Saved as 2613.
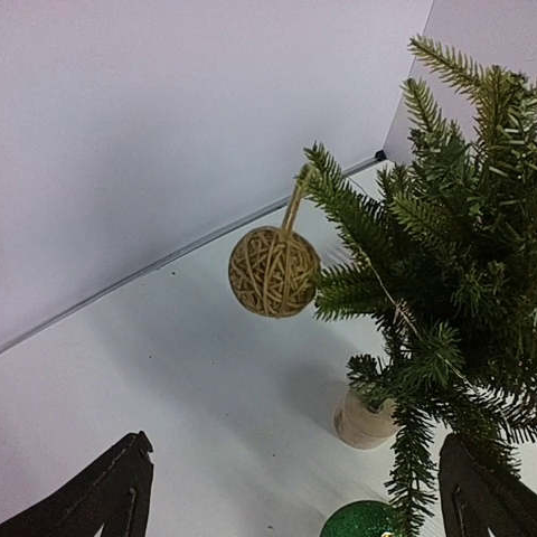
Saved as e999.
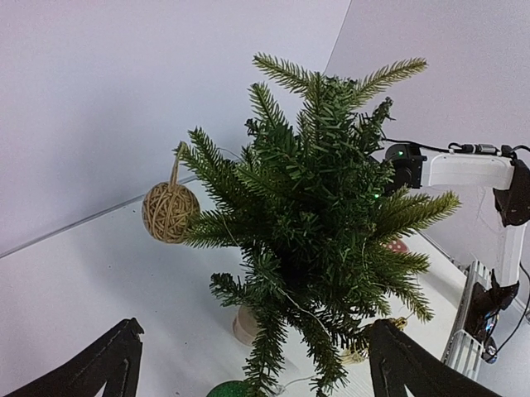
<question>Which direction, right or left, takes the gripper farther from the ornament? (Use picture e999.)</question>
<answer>Right.</answer>
